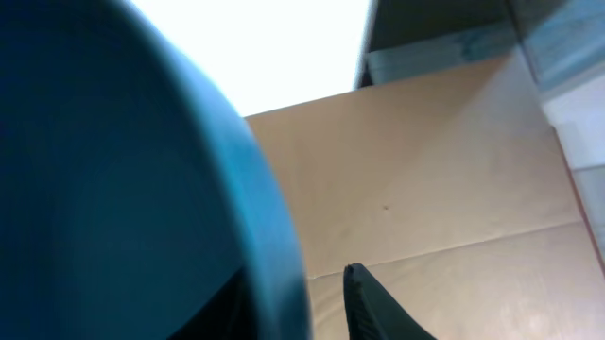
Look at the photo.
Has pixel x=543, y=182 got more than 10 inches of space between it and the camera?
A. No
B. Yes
B. Yes

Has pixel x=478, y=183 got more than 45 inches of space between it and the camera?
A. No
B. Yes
A. No

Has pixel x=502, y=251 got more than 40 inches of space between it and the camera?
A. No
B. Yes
A. No

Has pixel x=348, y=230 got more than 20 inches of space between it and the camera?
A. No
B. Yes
B. Yes

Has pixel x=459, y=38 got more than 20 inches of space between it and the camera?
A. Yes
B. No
A. Yes

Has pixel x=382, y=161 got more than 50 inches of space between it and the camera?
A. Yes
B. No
B. No

